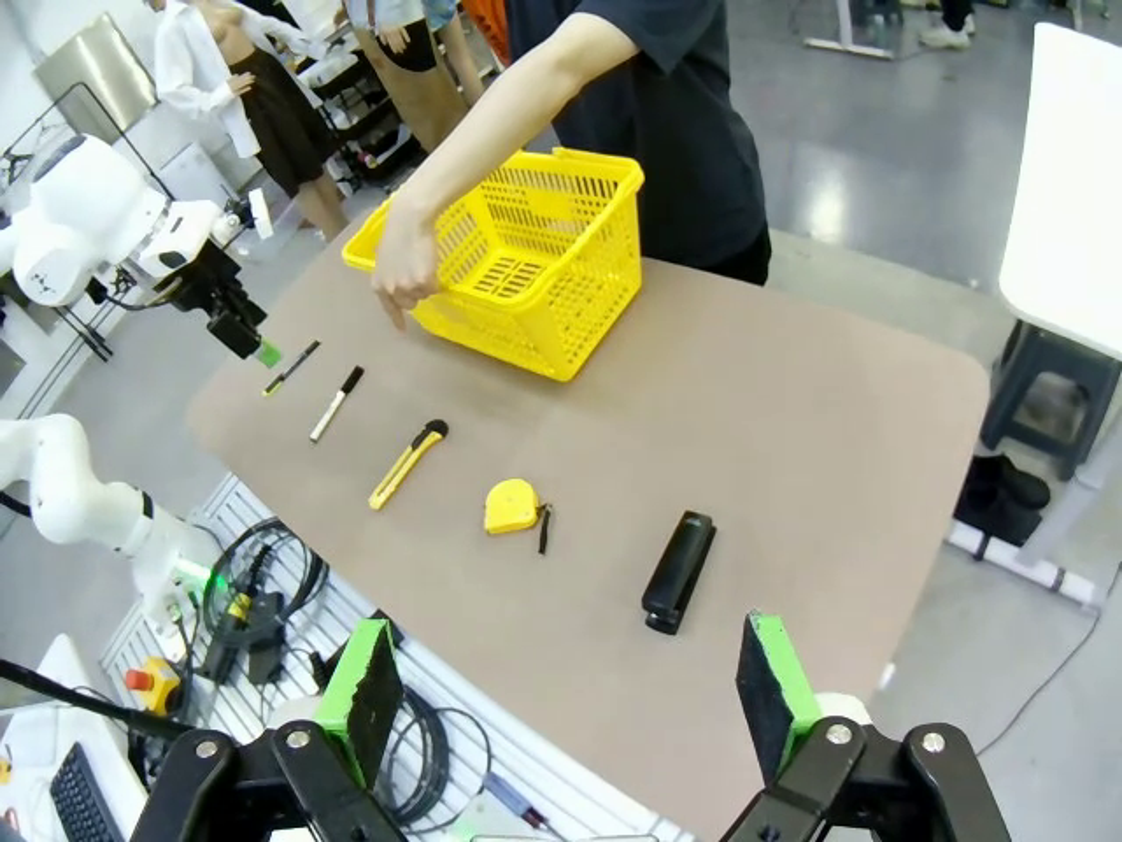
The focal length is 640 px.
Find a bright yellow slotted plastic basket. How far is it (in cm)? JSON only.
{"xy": [539, 246], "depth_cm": 92.9}
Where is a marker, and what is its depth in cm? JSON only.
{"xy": [356, 376], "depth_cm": 94.2}
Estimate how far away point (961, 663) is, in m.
1.195
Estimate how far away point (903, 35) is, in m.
2.695
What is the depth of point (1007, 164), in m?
2.001
